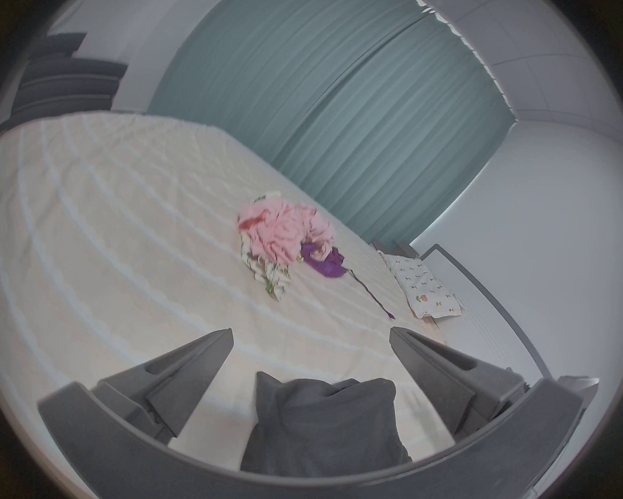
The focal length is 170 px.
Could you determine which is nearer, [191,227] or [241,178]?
[191,227]

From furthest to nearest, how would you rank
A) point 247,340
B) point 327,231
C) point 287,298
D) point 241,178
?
point 241,178 → point 327,231 → point 287,298 → point 247,340

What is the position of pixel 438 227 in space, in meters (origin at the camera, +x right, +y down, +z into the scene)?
(1.300, -0.225, 1.485)

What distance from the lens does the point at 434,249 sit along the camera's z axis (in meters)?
1.359

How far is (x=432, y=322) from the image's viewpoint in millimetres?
975

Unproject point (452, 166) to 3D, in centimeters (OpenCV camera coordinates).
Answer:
(142.4, -83.8, 130.1)

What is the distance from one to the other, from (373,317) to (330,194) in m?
1.247

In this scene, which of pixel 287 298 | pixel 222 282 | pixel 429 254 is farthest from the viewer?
pixel 429 254

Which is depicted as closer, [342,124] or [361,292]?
[361,292]

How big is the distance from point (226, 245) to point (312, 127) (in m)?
1.385

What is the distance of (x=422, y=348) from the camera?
0.063m

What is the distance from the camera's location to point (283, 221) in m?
0.373

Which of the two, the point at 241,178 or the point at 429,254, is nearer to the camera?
the point at 241,178

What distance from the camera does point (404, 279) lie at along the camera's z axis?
3.561 ft

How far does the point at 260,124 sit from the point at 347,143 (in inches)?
29.82

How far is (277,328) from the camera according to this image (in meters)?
0.264

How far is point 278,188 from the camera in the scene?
815 millimetres

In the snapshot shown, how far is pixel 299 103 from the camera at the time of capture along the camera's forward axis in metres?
1.134

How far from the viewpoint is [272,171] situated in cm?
100.7

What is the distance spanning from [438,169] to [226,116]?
2.042m

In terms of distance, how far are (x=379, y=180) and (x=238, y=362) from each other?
164.7 centimetres

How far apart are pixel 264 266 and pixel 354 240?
0.895 metres

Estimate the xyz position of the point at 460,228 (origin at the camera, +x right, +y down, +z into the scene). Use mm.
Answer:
(1362, -195, 1244)
